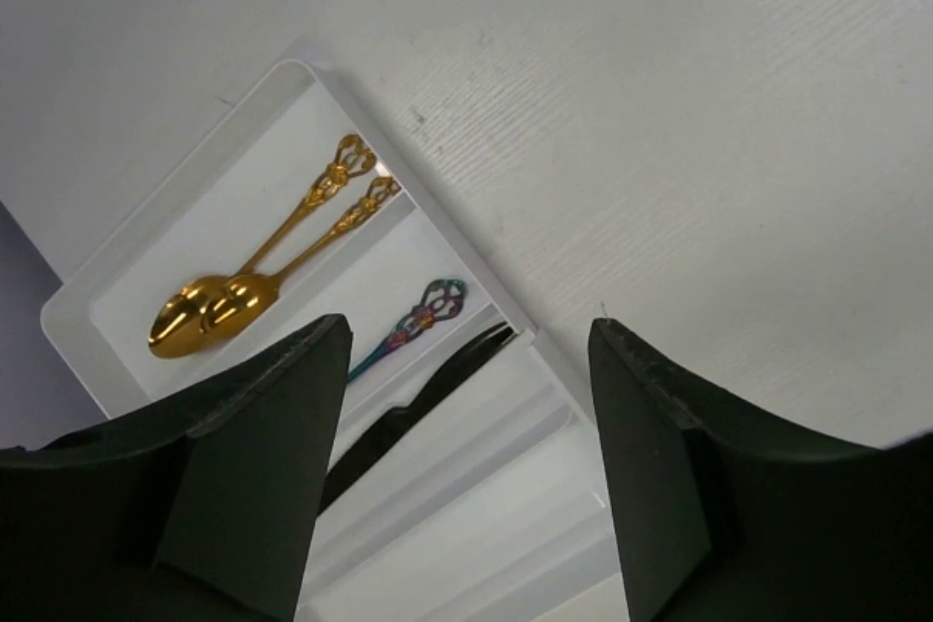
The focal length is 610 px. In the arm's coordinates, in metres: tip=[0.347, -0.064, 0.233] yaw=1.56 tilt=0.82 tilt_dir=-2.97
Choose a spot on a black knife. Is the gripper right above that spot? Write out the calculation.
Black knife: pixel (405, 414)
Spot straight below the gripper: (550, 259)
Error right in the picture ≈ -0.091 m
Error up in the picture ≈ -0.101 m
Picture right, in the arm's axes = (cos(yaw), sin(yaw)) = (cos(1.56), sin(1.56)) = (0.011, 1.000)
Picture up, in the arm's axes = (-sin(yaw), cos(yaw)) = (-1.000, 0.011)
Move = error right × picture right + error up × picture up = -0.091 × (0.011, 1.000) + (-0.101) × (-1.000, 0.011) = (0.100, -0.092) m
Goal = tip + move = (0.347, -0.064) + (0.100, -0.092) = (0.447, -0.156) m
Distance to move = √(0.100² + (-0.092)²) = 0.136 m
Lined up (within 0.02 m)? 0.136 ≥ 0.02, so no
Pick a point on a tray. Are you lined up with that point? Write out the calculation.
Tray: pixel (102, 295)
Spot straight below the gripper: (550, 259)
Error right in the picture ≈ -0.323 m
Error up in the picture ≈ -0.031 m
Picture right, in the arm's axes = (cos(yaw), sin(yaw)) = (cos(1.56), sin(1.56)) = (0.011, 1.000)
Picture up, in the arm's axes = (-sin(yaw), cos(yaw)) = (-1.000, 0.011)
Move = error right × picture right + error up × picture up = -0.323 × (0.011, 1.000) + (-0.031) × (-1.000, 0.011) = (0.027, -0.323) m
Goal = tip + move = (0.347, -0.064) + (0.027, -0.323) = (0.374, -0.387) m
Distance to move = √(0.027² + (-0.323)²) = 0.324 m
Lined up (within 0.02 m)? 0.324 ≥ 0.02, so no
